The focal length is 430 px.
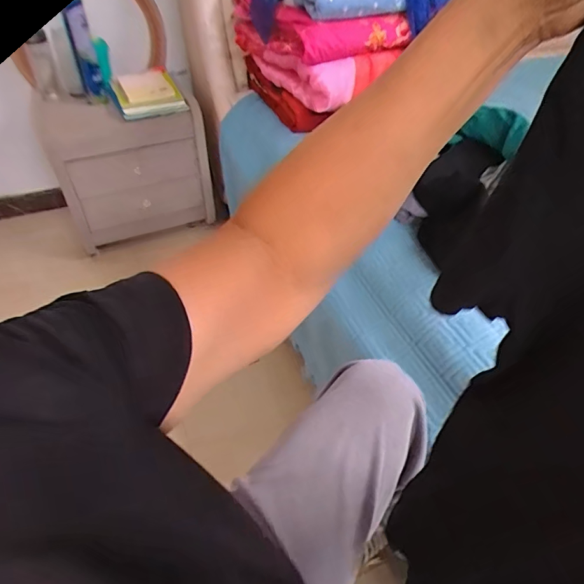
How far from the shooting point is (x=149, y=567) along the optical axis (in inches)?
8.17

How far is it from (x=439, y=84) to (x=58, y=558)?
0.998 ft

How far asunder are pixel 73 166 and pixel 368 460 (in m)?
1.150

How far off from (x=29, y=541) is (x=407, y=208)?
76.7cm

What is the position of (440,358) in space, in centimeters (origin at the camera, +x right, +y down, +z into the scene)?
(22.6, 10.1, 65.1)

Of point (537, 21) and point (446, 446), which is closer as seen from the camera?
point (537, 21)

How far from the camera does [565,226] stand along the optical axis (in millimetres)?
278

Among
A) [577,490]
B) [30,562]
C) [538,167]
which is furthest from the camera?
[577,490]

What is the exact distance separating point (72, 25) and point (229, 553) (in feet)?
3.860

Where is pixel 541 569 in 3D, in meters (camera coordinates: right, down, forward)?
(0.187, 0.208, 0.321)

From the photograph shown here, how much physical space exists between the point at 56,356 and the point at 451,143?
0.843 metres

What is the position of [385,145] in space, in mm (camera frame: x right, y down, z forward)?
(60, -94, 273)

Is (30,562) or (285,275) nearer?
(30,562)

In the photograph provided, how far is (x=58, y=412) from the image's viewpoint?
0.631ft

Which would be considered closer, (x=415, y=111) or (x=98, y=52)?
(x=415, y=111)

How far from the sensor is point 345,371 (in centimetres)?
57.2

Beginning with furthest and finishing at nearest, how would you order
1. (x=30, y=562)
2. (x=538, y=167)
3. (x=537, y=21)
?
(x=538, y=167) → (x=537, y=21) → (x=30, y=562)

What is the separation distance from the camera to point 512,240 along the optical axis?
0.292m

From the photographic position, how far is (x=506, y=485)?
333 millimetres

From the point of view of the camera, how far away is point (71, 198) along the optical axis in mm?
1407

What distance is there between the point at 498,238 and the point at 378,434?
0.972ft

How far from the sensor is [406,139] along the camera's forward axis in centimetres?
26.8

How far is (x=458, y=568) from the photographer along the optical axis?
0.369m
